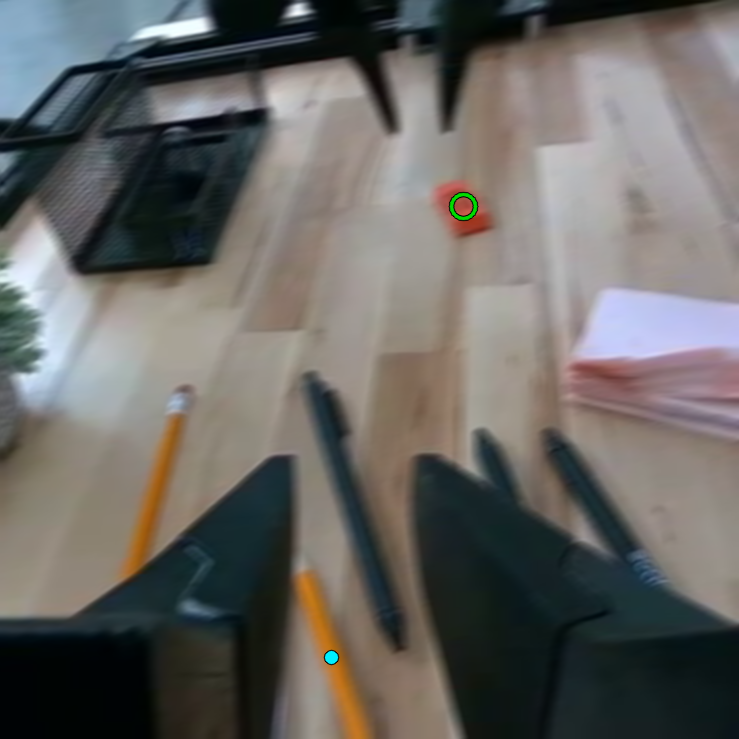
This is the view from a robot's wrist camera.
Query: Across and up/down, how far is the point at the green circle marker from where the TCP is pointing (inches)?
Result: right: 3.4 in, up: 0.5 in
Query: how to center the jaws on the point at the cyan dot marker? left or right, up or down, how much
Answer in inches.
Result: left: 0.0 in, down: 4.8 in
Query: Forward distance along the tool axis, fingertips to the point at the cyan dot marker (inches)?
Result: 3.7 in
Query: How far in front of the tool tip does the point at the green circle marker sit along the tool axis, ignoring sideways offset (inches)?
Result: 12.7 in
